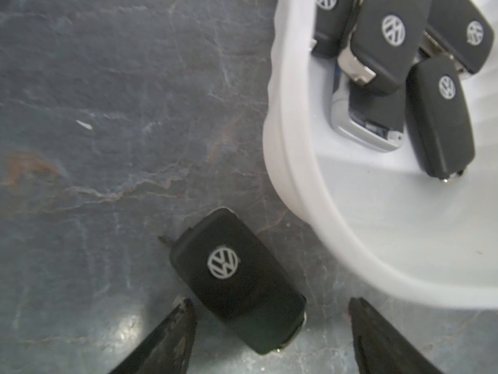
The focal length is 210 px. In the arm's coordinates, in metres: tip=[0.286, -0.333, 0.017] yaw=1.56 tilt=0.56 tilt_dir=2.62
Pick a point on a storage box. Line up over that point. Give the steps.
Storage box: pixel (285, 146)
Going straight down, the gripper lands at: (271, 307)
Error right in the image: about -0.013 m (measured parallel to the ground, though from here the point appears right of the landing spot)
Error up in the image: about 0.058 m
Image right, in the arm's axes = (cos(yaw), sin(yaw)) = (cos(1.56), sin(1.56)) = (0.011, 1.000)
Image up, in the arm's axes = (-sin(yaw), cos(yaw)) = (-1.000, 0.011)
Move = error right * image right + error up * image up = -0.013 * (0.011, 1.000) + 0.058 * (-1.000, 0.011) = (-0.058, -0.012) m
Goal = tip + move = (0.286, -0.333) + (-0.058, -0.012) = (0.228, -0.345) m
Distance to move = sqrt((-0.058)^2 + (-0.012)^2) = 0.059 m
Lined up to begin with (within 0.02 m)? 0.059 >= 0.02, so no
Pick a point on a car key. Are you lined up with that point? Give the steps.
Car key: pixel (234, 278)
Going straight down, the gripper lands at: (271, 307)
Error right in the image: about -0.017 m
Error up in the image: about 0.015 m
Image right, in the arm's axes = (cos(yaw), sin(yaw)) = (cos(1.56), sin(1.56)) = (0.011, 1.000)
Image up, in the arm's axes = (-sin(yaw), cos(yaw)) = (-1.000, 0.011)
Move = error right * image right + error up * image up = -0.017 * (0.011, 1.000) + 0.015 * (-1.000, 0.011) = (-0.015, -0.017) m
Goal = tip + move = (0.286, -0.333) + (-0.015, -0.017) = (0.271, -0.350) m
Distance to move = sqrt((-0.015)^2 + (-0.017)^2) = 0.023 m
Lined up (within 0.02 m)? 0.023 >= 0.02, so no
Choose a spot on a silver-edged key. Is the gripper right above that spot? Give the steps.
Silver-edged key: pixel (362, 129)
Going straight down, the gripper lands at: (271, 307)
Error right in the image: about 0.046 m
Error up in the image: about 0.078 m
Image right, in the arm's axes = (cos(yaw), sin(yaw)) = (cos(1.56), sin(1.56)) = (0.011, 1.000)
Image up, in the arm's axes = (-sin(yaw), cos(yaw)) = (-1.000, 0.011)
Move = error right * image right + error up * image up = 0.046 * (0.011, 1.000) + 0.078 * (-1.000, 0.011) = (-0.077, 0.047) m
Goal = tip + move = (0.286, -0.333) + (-0.077, 0.047) = (0.209, -0.286) m
Distance to move = sqrt((-0.077)^2 + 0.047^2) = 0.090 m
Lined up (within 0.02 m)? 0.090 >= 0.02, so no
